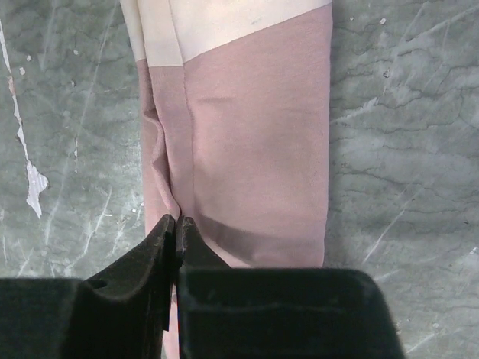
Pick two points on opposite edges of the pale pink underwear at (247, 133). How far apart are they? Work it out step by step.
True size ≈ 8.3 cm
Opposite edges: (141, 133), (328, 133)
Size in the image = 328 − 141 = 187 px
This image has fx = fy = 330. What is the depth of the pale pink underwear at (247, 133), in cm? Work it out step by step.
Depth = focal length × true size ÷ size in the image = 330 × 8.3 ÷ 187 = 14.6 cm
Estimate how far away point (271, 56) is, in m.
0.132
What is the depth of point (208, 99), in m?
0.147
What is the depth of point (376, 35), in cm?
11.9
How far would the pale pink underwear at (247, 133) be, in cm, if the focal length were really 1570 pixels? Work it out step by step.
Depth = focal length × true size ÷ size in the image = 1570 × 8.3 ÷ 187 = 69.7 cm
